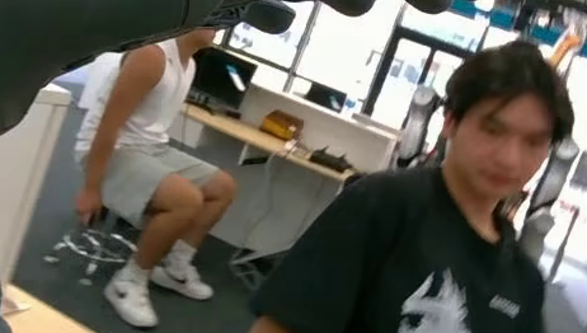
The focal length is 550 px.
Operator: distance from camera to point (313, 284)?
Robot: Its depth is about 0.782 m.
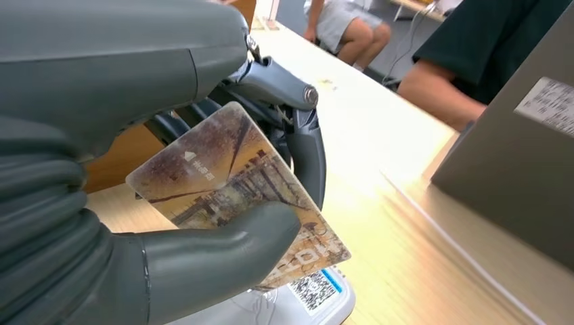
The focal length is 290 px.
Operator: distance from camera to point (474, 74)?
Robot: Its depth is about 0.572 m.
